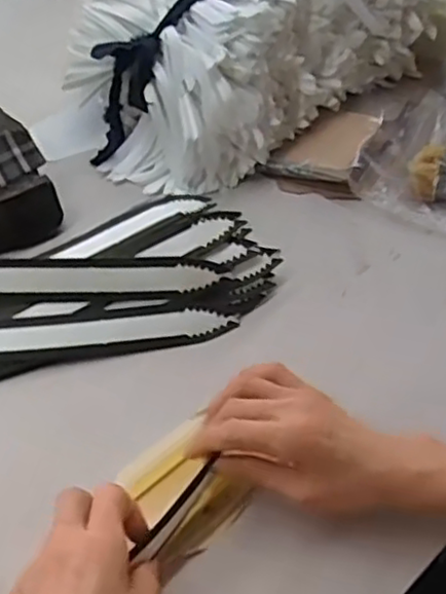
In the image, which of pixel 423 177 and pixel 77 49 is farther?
pixel 77 49

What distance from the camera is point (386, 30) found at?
2.418 feet

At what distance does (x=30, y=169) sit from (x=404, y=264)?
366 mm

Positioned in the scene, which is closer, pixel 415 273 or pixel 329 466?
pixel 329 466

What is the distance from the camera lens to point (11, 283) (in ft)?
1.840

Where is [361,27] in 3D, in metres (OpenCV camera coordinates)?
(0.138, -0.267, 0.715)

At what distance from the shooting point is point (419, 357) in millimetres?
566

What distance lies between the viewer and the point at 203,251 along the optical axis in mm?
582

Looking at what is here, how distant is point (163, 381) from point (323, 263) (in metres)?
0.182

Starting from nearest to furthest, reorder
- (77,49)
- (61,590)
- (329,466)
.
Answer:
(61,590) < (329,466) < (77,49)

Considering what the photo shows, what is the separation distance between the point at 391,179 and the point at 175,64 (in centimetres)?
24.0

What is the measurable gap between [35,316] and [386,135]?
1.345ft

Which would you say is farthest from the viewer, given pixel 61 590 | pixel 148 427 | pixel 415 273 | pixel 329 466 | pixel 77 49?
pixel 77 49

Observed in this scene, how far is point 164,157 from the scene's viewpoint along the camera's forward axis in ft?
2.371

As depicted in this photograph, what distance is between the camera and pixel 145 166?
0.735 m

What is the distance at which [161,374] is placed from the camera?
0.563m

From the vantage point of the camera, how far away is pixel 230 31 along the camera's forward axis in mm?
674

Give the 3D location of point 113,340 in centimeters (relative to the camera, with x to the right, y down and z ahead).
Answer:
(-8.8, 3.6, 56.4)

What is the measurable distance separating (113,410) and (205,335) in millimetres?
97

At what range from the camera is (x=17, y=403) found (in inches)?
21.12

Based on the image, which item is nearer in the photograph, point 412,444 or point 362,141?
point 412,444

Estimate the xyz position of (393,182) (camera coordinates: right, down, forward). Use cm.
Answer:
(16.6, -11.1, 69.5)

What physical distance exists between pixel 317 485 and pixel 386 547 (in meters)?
0.063
